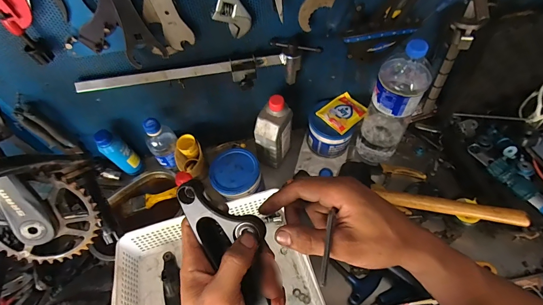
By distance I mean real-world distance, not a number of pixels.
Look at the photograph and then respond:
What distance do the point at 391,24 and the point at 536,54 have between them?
1.117 feet

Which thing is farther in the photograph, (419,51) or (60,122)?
(60,122)

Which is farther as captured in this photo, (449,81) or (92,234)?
(449,81)

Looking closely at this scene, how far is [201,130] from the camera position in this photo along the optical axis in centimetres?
73.0

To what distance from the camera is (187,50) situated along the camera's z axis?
526 mm

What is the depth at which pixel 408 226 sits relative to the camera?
0.900 ft

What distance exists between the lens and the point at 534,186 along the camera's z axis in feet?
1.880

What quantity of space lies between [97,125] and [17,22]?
0.258m

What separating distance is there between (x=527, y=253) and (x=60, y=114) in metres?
0.944

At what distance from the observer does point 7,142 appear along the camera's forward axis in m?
0.595

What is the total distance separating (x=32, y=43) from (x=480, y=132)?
860mm

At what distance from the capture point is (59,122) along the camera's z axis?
610 mm

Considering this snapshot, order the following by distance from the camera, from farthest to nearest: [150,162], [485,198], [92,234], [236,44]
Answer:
1. [150,162]
2. [485,198]
3. [236,44]
4. [92,234]

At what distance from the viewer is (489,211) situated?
0.549 metres

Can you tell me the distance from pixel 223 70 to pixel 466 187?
0.556 m

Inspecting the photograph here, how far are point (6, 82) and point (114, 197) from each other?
11.50 inches

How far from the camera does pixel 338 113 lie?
669mm

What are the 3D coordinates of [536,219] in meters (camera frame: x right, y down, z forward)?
(0.480, 0.121, 0.548)

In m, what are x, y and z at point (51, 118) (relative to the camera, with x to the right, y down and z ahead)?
(-0.433, -0.067, 0.597)

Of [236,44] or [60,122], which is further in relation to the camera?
[60,122]

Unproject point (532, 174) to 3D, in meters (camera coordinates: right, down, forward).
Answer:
(0.510, 0.043, 0.593)

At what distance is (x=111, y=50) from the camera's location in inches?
19.10

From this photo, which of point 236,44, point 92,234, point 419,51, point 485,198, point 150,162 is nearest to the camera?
point 92,234
